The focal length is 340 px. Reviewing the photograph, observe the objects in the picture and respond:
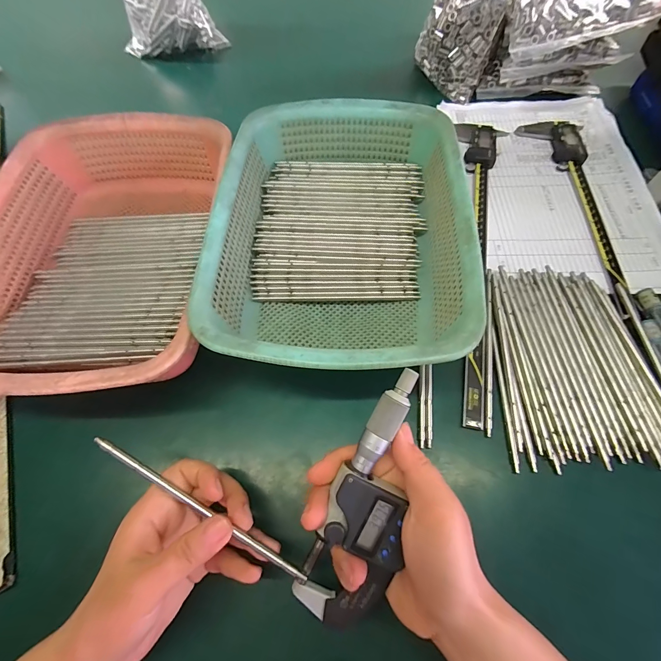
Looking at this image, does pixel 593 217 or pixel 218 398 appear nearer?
pixel 218 398

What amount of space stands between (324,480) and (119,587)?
0.405ft

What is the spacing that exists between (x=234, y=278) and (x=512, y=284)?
0.866 ft

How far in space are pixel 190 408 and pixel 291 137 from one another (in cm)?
30.8

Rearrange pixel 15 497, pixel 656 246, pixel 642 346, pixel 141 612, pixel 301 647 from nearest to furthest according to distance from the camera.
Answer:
pixel 141 612 → pixel 301 647 → pixel 15 497 → pixel 642 346 → pixel 656 246

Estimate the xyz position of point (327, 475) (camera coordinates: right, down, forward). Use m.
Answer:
(-0.002, 0.090, 0.212)

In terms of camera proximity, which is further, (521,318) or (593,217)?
(593,217)

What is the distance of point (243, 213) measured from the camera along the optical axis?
1.106 feet

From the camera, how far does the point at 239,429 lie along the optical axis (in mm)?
294

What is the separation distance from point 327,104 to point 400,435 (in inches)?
13.52

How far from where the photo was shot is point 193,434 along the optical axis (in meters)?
0.29

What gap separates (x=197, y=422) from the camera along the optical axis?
0.30 metres

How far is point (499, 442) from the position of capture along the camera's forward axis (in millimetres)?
281

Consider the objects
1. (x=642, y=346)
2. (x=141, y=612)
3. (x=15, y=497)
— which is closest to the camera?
(x=141, y=612)

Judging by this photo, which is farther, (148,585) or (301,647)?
(301,647)

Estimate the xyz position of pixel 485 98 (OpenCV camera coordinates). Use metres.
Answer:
(0.208, -0.310, 0.457)

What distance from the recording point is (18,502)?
269mm

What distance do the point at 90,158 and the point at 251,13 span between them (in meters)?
0.63

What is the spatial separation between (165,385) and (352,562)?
0.21m

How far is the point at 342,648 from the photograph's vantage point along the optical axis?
22.4 cm

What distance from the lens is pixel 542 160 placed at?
0.41 metres

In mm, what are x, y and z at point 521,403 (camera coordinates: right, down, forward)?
(161, 62, 289)

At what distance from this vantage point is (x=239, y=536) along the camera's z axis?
0.21 metres
